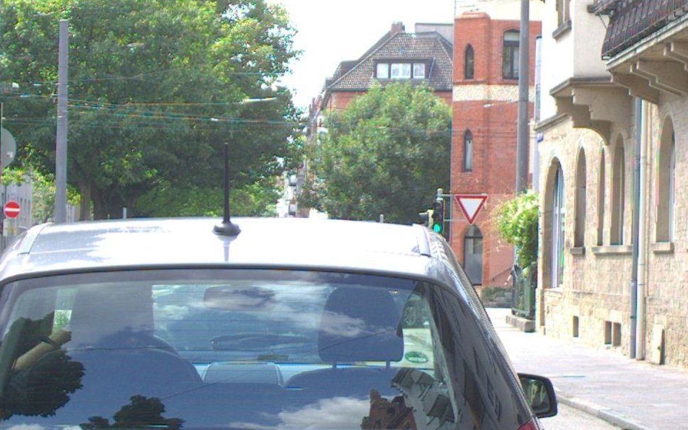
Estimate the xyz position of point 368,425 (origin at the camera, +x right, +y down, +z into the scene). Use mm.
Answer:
(56, 474, 5587)

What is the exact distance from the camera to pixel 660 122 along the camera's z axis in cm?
3964

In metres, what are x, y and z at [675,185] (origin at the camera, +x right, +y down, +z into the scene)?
(5.19, -0.45, 38.72)

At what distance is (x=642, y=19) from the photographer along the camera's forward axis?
121 ft

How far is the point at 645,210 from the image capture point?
43.1 m

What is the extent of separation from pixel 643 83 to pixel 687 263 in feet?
9.78

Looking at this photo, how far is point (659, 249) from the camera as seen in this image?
130 feet

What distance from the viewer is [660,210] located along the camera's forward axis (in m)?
39.2

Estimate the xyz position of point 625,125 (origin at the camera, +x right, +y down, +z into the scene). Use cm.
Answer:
(495, -157, 4359)

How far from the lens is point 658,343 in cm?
3904

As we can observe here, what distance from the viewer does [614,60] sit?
41.0 metres

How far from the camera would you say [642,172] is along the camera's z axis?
142ft

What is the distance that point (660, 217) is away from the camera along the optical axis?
129ft
